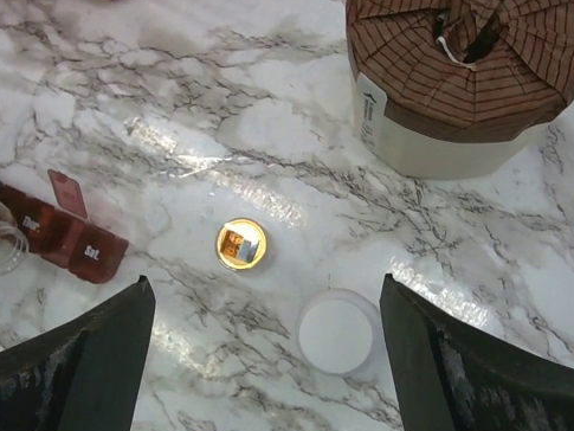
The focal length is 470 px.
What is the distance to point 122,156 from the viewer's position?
377mm

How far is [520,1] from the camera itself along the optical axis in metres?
0.228

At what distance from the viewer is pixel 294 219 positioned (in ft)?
1.132

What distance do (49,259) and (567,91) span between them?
0.352 m

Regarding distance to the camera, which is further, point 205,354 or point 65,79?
point 65,79

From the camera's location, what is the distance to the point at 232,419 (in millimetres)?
328

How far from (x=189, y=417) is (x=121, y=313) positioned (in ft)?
0.813

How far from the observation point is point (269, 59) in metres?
0.370

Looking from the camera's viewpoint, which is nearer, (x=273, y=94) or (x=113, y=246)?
(x=113, y=246)

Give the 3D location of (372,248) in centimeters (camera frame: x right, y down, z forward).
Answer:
(6.1, 2.3, 33.2)

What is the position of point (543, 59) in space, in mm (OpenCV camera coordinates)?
(123, -74, 224)

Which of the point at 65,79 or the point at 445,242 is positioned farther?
the point at 65,79

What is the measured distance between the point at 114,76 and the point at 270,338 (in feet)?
0.823

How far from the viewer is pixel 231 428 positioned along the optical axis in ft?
1.072

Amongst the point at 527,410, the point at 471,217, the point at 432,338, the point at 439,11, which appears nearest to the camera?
the point at 527,410

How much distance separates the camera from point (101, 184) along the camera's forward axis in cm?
37.6

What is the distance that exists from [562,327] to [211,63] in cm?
32.2

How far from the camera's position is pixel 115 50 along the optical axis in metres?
0.395

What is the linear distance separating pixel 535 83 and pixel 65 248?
0.325m

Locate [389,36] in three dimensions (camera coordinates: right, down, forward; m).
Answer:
(0.052, -0.091, 0.239)

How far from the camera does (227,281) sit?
346mm

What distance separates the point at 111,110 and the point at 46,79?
71 mm

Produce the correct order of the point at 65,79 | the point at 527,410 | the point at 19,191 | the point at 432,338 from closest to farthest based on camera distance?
the point at 527,410 < the point at 432,338 < the point at 19,191 < the point at 65,79
